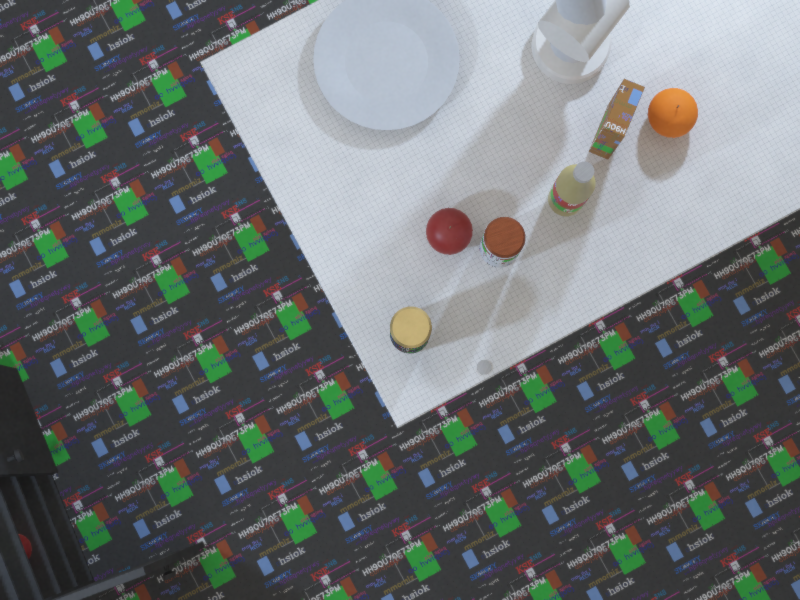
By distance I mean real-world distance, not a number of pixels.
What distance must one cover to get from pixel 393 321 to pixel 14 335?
1285mm

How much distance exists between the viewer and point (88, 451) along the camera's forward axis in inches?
126.13

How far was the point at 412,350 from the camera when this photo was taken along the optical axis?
7.595ft

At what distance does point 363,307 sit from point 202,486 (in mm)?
973

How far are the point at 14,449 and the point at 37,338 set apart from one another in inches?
15.60

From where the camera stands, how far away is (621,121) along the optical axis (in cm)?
225.4

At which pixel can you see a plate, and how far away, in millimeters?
(386, 61), 2435 millimeters

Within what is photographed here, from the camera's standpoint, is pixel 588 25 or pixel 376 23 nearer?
pixel 588 25

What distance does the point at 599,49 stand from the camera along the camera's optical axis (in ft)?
7.901

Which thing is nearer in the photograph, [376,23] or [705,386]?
[376,23]

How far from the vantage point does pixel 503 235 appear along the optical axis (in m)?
2.285

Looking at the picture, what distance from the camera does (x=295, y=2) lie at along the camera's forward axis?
10.892 feet

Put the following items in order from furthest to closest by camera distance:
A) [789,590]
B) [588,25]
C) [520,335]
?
1. [789,590]
2. [520,335]
3. [588,25]

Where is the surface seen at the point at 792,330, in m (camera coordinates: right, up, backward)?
(0.879, -0.068, -3.244)

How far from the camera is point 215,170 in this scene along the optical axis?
10.746 feet

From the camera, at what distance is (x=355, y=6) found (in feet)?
7.975

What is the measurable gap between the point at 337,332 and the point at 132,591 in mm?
723

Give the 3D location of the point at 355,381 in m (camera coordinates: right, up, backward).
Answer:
(-0.099, -0.181, -3.225)
